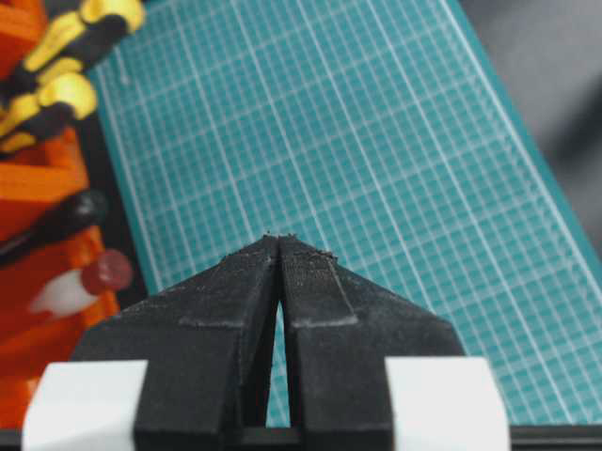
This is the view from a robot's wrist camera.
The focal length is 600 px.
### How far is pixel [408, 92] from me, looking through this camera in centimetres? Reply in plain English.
44.4 cm.

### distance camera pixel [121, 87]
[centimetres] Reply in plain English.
Pixel [121, 87] sits about 50.9 cm away.

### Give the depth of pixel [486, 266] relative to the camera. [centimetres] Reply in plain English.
That's 39.8 cm.

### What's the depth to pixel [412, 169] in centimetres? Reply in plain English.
About 42.8 cm.

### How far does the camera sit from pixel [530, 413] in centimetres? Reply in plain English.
Estimated at 36.9 cm.

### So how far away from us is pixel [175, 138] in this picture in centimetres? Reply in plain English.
Close to 48.3 cm.

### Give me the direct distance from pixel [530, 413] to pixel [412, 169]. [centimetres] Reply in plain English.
About 17.8 cm, straight-line.

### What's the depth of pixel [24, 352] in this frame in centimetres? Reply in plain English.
Close to 30.8 cm.

